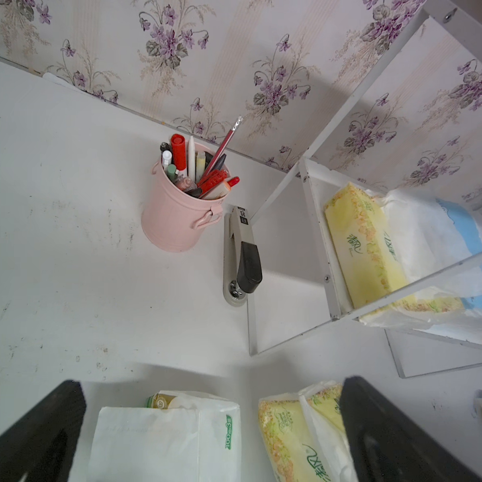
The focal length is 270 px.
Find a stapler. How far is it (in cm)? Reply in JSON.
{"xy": [242, 273], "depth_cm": 36.0}
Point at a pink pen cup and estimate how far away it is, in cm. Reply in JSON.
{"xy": [178, 215], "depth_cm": 32.9}
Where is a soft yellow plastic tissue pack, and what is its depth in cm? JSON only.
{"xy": [373, 275], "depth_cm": 22.8}
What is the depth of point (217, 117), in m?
0.56
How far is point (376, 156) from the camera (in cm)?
64.3
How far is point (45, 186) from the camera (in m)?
0.36
